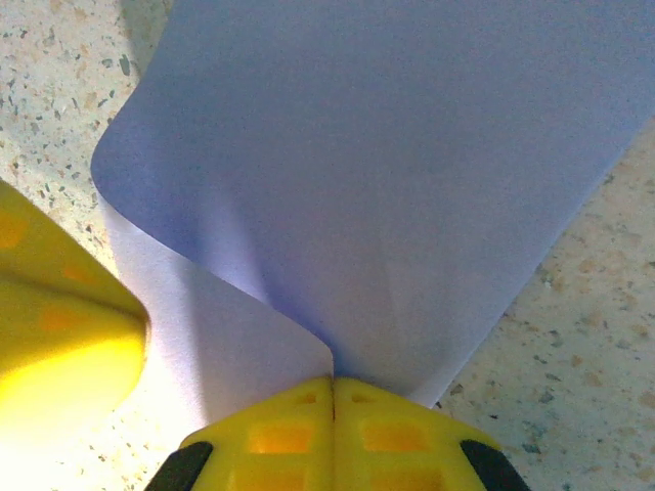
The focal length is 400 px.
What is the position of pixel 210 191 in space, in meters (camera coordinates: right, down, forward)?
(-0.029, -0.014, 0.097)

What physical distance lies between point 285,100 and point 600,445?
0.09 meters

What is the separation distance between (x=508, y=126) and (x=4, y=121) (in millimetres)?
138

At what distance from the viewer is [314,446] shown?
0.06 m

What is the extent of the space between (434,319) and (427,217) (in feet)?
0.07

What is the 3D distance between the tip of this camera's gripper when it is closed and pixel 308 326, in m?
0.02

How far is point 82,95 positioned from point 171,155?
34mm

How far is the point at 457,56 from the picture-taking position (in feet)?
0.24

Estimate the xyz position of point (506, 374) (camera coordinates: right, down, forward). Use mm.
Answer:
(36, 25, 81)

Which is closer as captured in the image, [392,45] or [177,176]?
[392,45]

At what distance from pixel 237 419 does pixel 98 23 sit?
0.10 m

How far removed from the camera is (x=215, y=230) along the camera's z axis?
0.322 ft

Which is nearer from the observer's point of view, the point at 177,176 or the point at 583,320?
the point at 583,320

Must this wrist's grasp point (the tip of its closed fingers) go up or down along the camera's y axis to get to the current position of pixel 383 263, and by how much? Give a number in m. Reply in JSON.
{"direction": "up", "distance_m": 0.032}

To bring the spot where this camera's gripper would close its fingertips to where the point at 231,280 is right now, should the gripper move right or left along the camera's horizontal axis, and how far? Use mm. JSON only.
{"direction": "left", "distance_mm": 25}

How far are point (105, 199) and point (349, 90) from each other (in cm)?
7.3

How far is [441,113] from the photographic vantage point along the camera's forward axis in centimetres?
7.7

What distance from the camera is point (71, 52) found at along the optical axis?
0.11m

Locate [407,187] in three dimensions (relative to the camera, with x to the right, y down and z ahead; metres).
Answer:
(0.016, -0.013, 0.081)

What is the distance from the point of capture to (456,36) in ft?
0.24

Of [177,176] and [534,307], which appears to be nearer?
[534,307]

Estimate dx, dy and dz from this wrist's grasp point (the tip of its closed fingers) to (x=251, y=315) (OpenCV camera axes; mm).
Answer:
(-20, -18, 5)

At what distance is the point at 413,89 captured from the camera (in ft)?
0.26

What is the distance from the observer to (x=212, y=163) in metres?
0.10

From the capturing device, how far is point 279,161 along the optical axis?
9.0 cm
